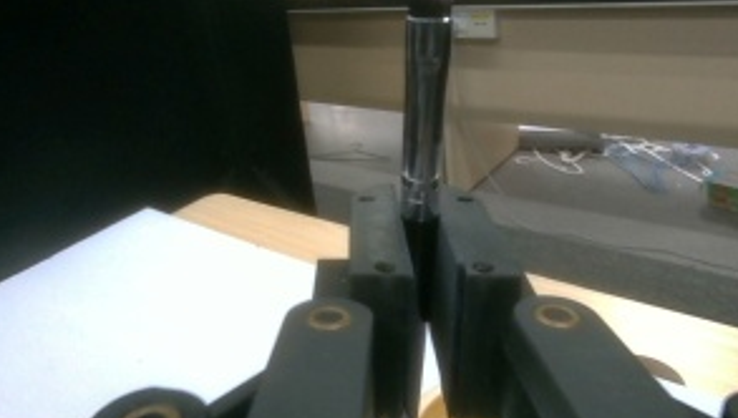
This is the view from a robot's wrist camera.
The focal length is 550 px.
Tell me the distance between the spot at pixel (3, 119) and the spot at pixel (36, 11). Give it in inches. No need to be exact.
10in
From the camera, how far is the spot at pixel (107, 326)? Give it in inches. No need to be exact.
18in
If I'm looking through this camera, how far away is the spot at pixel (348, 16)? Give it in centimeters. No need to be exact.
166cm
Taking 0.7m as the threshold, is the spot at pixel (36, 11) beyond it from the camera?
yes
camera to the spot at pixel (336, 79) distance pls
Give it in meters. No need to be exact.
1.81m
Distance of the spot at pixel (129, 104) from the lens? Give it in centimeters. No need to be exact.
133cm
